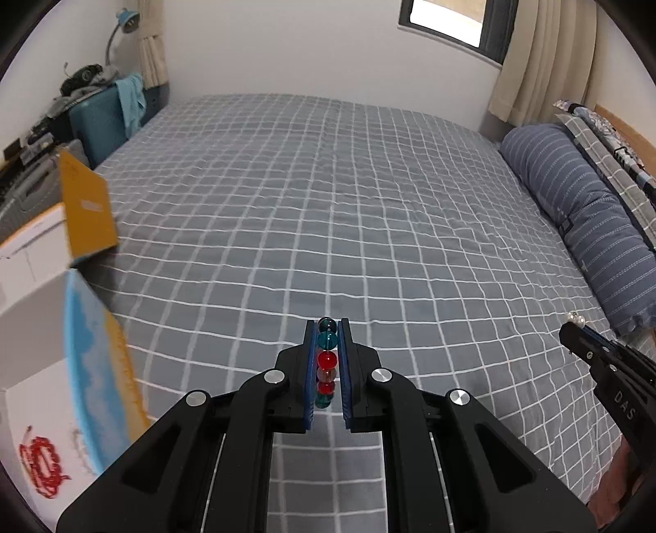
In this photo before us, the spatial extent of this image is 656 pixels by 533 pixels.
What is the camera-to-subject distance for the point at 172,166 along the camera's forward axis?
0.513m

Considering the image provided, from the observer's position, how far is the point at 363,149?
0.654m

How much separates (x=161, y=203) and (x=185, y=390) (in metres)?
0.377

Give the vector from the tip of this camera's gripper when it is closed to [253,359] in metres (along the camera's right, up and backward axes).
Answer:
(-0.075, -0.059, -0.112)

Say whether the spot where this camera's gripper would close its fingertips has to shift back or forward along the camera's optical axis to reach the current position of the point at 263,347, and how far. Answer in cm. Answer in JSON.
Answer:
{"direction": "forward", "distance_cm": 12.3}

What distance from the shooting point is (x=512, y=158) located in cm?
72.7

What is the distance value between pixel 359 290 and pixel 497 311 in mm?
225

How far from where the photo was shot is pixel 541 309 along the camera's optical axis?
33.5 centimetres

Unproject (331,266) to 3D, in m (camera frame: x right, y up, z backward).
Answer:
(0.008, 0.004, -0.348)

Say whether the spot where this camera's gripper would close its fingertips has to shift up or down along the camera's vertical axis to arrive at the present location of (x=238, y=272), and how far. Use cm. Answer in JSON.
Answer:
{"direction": "up", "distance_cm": 3.0}

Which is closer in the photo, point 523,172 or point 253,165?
point 253,165

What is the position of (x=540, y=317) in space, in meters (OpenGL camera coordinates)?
(0.382, -0.086, -0.321)

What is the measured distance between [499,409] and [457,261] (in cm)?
25.5

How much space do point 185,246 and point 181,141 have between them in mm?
508

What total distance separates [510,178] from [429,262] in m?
0.716

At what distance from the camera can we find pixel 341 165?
57.1 cm

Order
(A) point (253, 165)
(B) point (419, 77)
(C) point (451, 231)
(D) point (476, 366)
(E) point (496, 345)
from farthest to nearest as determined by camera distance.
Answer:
(B) point (419, 77) > (A) point (253, 165) > (C) point (451, 231) > (E) point (496, 345) > (D) point (476, 366)

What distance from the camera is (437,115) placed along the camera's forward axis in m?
0.872

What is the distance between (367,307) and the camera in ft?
1.013

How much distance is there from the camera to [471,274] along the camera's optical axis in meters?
0.377

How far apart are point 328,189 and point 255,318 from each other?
1.052 feet

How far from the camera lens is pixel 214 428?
6.2 cm

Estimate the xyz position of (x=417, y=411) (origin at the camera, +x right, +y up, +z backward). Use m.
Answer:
(0.026, -0.041, -0.061)

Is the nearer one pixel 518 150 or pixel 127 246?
pixel 127 246

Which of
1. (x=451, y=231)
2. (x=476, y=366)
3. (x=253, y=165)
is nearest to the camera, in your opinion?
(x=476, y=366)

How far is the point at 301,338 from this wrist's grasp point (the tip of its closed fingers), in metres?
0.147
